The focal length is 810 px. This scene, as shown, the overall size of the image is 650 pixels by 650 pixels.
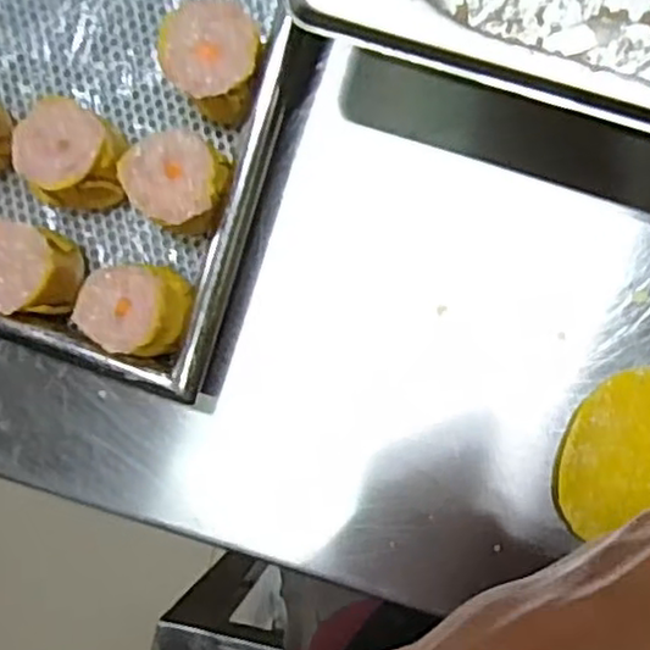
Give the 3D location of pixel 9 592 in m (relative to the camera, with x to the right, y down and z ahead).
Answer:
(-0.676, 0.583, 1.774)

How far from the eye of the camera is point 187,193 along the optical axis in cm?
29.9

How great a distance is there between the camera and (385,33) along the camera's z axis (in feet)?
0.842

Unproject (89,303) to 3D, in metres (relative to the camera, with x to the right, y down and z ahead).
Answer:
(-0.085, -0.007, 0.306)

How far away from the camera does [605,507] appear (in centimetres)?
30.0

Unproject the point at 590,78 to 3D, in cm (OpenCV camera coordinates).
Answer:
(8.3, -7.5, 24.9)

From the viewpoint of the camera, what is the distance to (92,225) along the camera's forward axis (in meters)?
0.339

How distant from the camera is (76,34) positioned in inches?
13.51

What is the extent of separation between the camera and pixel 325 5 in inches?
10.24

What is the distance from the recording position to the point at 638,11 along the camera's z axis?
309 mm

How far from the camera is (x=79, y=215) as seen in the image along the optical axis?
1.120 feet

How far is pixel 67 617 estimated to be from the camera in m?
1.848
